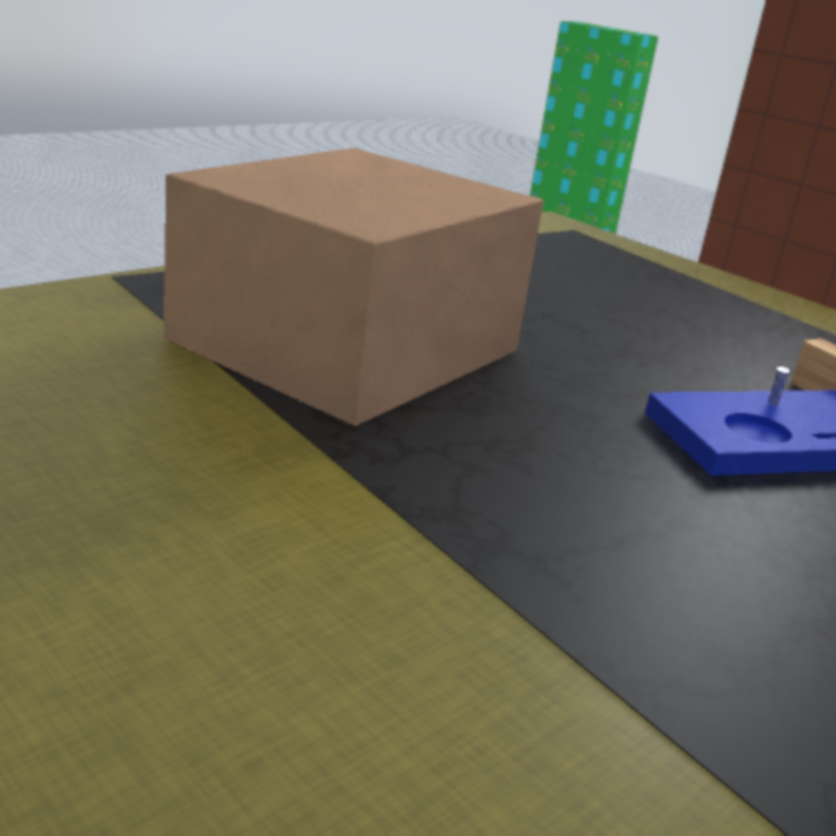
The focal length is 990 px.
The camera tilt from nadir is 64°.
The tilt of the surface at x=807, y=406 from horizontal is 0°.
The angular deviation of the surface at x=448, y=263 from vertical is 0°.
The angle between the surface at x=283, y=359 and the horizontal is 90°.
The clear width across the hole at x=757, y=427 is 3.0 centimeters.
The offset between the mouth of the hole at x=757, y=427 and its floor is 0.5 centimeters.
